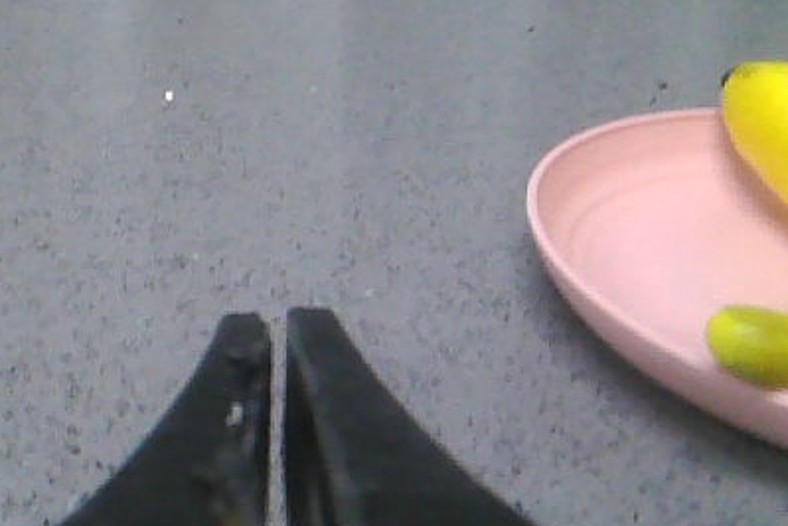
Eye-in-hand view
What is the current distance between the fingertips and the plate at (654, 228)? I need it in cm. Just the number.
28
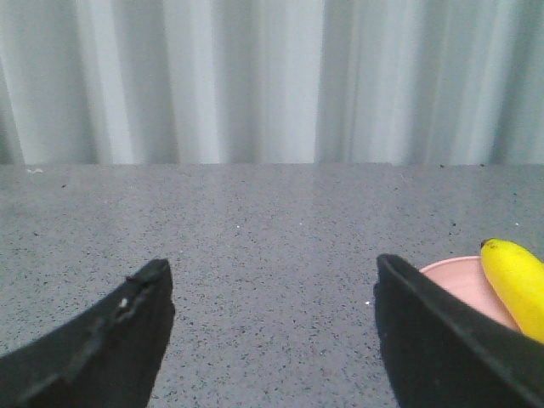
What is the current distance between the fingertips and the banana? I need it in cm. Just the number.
29
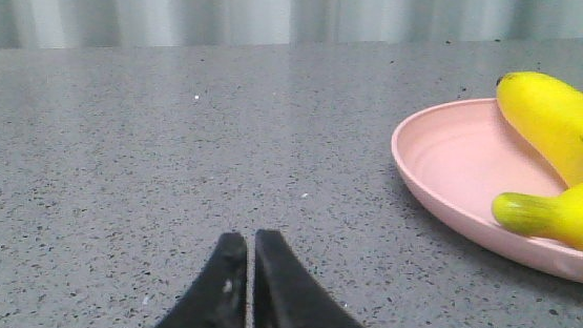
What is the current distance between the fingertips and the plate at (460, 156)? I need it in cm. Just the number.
28
